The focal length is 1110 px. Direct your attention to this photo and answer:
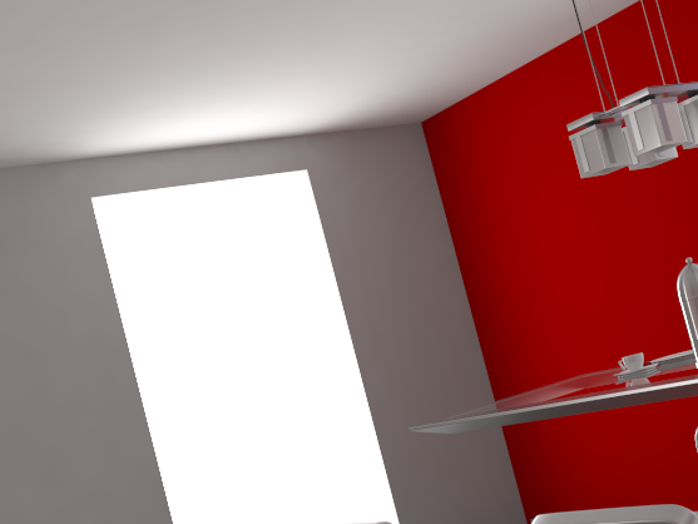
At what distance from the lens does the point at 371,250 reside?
21.3 ft

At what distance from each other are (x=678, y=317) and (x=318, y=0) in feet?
8.15

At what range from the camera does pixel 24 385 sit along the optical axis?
526 centimetres

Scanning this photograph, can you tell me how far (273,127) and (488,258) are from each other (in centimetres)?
151

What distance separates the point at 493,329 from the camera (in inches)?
261

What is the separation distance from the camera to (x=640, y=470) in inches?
230

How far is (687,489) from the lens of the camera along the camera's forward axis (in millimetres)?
5589

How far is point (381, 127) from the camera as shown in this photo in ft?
22.1

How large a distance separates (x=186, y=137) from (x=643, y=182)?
91.6 inches

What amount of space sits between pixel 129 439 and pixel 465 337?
222cm

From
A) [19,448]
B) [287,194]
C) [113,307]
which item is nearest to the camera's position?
[19,448]

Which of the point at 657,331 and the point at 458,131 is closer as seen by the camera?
the point at 657,331

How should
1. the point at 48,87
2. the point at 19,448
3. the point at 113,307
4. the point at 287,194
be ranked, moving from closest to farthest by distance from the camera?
the point at 48,87, the point at 19,448, the point at 113,307, the point at 287,194

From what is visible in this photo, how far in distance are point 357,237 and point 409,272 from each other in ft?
1.29

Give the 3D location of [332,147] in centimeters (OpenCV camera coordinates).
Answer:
(-9, -66, 650)

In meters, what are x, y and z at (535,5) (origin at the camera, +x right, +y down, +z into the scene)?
(0.84, -1.15, 5.04)

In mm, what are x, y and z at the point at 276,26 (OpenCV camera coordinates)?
(-283, -917, 4420)

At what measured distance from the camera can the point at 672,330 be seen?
5523 mm

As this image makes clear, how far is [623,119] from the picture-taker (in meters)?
3.13

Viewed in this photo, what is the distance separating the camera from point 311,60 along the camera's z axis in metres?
5.00

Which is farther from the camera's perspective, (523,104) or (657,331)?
(523,104)

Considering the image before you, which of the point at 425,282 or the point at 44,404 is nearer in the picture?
the point at 44,404

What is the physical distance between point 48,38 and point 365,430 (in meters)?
3.16
